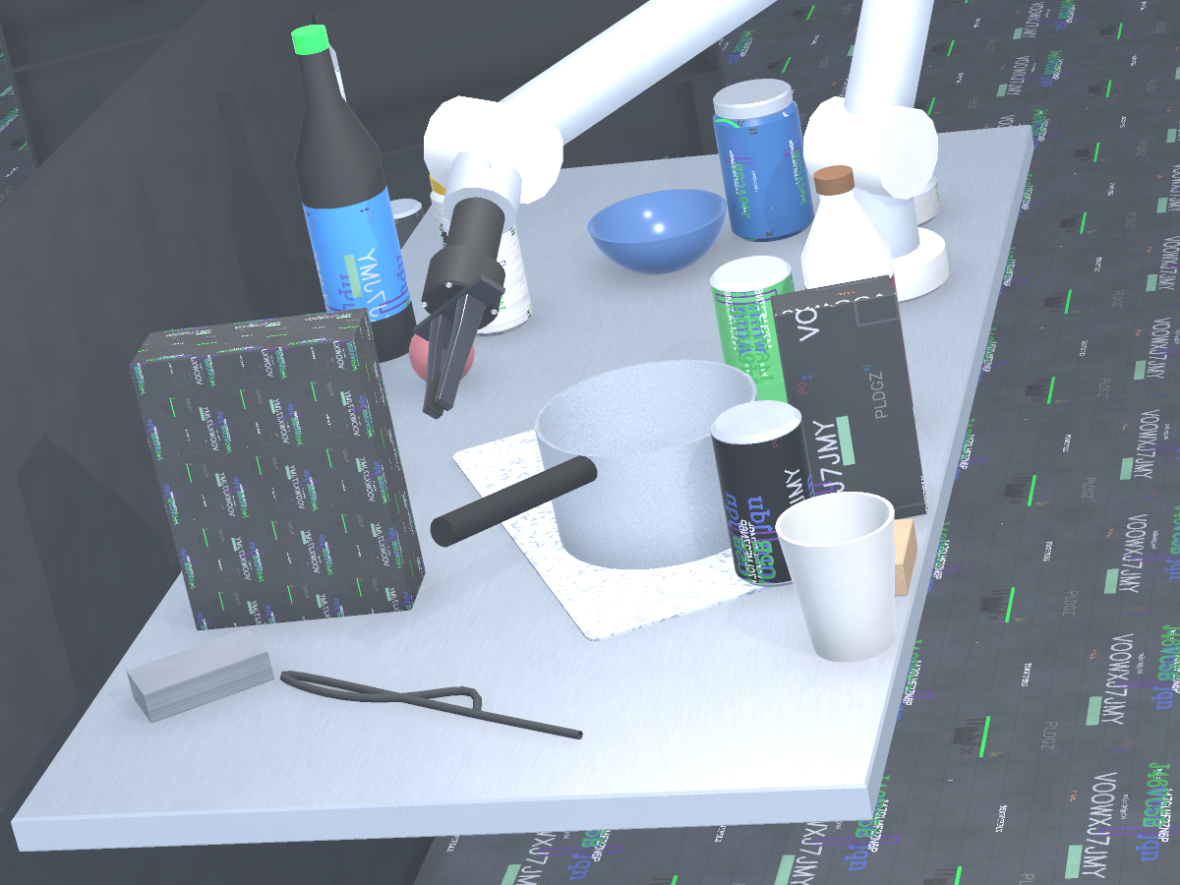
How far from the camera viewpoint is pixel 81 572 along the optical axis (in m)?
2.579

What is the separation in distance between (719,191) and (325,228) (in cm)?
46.7

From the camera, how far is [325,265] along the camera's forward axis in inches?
109.76

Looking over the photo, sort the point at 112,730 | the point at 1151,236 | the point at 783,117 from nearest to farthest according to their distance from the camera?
1. the point at 112,730
2. the point at 783,117
3. the point at 1151,236

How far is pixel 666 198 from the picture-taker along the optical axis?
2.954 metres

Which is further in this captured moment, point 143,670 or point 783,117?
point 783,117

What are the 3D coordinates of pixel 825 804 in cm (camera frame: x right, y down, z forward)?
(15.1, 23.3, 203.1)

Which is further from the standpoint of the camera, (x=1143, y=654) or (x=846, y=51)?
(x=846, y=51)

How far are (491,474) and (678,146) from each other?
1.901m

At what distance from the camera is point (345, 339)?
227.0cm

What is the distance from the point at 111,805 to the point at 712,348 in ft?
2.525

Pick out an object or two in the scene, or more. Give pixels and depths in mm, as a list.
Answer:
- bottle (348, 204): 2755 mm

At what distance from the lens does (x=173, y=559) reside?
2.766m

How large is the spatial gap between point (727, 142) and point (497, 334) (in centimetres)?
28.1

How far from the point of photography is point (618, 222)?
2945mm

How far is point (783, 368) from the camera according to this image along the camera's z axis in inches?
91.04

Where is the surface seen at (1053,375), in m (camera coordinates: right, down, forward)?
(0.617, -0.090, 4.208)

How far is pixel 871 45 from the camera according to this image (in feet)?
8.822
